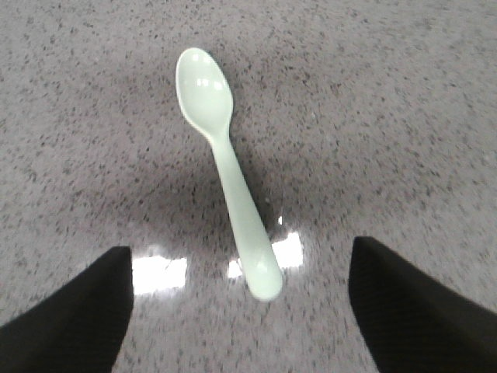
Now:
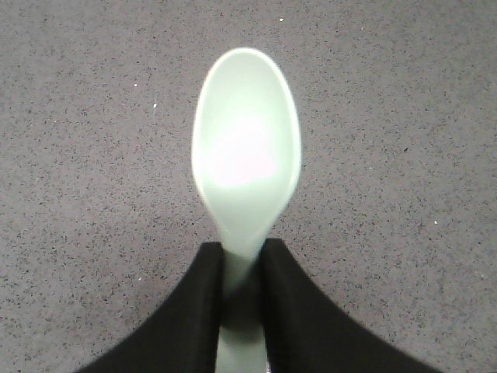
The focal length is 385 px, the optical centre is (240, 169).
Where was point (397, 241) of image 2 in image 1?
[484, 217]
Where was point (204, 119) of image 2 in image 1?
moved
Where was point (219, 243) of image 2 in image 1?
on the gripper
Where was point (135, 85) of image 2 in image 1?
out of view
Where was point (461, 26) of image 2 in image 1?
out of view
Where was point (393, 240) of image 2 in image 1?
[477, 216]
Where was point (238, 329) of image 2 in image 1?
moved
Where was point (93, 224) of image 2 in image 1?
out of view
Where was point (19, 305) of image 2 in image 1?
out of view
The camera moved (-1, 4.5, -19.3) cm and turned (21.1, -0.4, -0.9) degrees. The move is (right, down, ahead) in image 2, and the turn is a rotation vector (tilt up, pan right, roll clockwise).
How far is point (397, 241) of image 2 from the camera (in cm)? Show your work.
Same point in image 1: (484, 217)
Lens distortion: small
Without the rotation = (484, 217) rotated by (-21.1, 0.4, 0.9) degrees = (517, 381)
Parallax in y = 381 - 241 = 140 px
Pixels from centre = 381 - 169 = 212 px
Depth = (focal length * move down - pixels from centre * move ahead) / parallax = (385 * 4.5 - 212 * (-19.3)) / 140 = (1732.5 - (-4091.6)) / 140 = 5824.1 / 140 = 41.6 cm
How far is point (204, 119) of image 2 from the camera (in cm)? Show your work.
Same point in image 1: it moved, so can't triangulate
Estimated depth: about 11.3 cm
